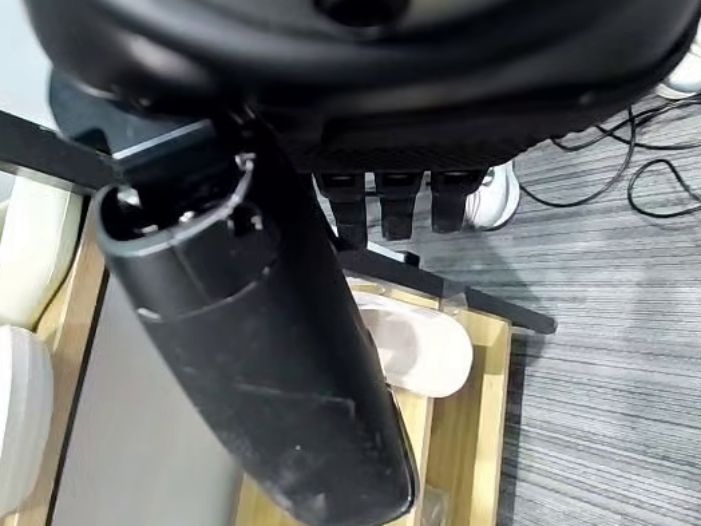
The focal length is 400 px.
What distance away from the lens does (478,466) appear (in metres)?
0.592

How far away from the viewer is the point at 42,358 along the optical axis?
0.222 m

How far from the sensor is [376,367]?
0.087 meters

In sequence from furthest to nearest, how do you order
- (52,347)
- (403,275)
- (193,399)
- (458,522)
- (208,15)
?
1. (458,522)
2. (403,275)
3. (52,347)
4. (193,399)
5. (208,15)

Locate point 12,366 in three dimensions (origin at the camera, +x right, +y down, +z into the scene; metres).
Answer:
(-0.172, 0.052, 0.203)

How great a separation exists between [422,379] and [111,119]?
400 millimetres

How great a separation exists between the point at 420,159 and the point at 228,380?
51 millimetres

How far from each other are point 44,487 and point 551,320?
0.645 meters

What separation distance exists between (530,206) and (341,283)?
72.7cm

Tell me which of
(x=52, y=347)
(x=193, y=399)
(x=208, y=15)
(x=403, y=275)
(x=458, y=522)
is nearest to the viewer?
(x=208, y=15)

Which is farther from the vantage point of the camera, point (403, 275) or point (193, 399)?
point (403, 275)

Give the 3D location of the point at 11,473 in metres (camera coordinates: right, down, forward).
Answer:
(-0.180, 0.112, 0.210)

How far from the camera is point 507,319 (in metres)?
0.570

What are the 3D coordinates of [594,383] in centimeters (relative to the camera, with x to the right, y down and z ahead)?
(36.7, 18.2, 60.3)

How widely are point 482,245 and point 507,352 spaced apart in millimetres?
236

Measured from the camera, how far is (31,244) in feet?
0.790

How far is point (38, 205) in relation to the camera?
24.2 centimetres

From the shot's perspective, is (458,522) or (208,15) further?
(458,522)

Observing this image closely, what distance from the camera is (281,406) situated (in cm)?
7.4

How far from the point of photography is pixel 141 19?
0.044m

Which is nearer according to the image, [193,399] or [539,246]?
[193,399]

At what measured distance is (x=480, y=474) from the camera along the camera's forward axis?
0.587 m

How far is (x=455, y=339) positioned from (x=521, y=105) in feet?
1.253
